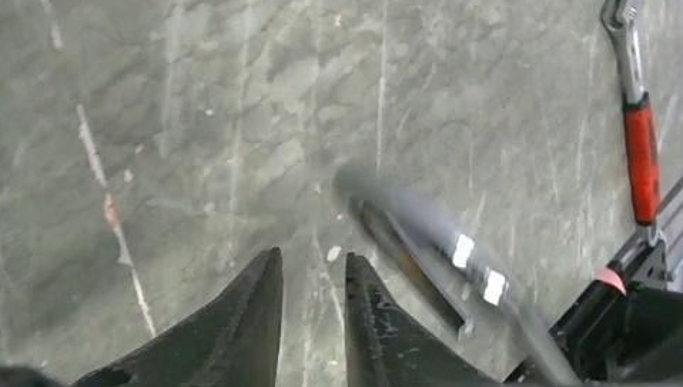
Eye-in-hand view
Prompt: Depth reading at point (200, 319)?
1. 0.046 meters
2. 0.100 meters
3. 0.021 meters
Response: 2. 0.100 meters

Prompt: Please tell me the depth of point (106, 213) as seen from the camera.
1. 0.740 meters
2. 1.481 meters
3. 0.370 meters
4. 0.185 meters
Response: 4. 0.185 meters

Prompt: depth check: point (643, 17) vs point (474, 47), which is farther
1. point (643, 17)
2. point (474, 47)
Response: 1. point (643, 17)

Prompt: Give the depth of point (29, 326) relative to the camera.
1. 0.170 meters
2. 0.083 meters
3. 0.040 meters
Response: 1. 0.170 meters

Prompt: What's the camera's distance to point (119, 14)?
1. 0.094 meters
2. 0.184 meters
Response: 2. 0.184 meters

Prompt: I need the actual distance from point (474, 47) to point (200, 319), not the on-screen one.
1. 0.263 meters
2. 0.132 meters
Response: 1. 0.263 meters

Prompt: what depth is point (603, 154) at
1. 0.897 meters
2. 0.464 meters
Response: 2. 0.464 meters

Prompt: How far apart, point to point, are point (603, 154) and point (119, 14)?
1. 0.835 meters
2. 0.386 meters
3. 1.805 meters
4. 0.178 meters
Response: 2. 0.386 meters

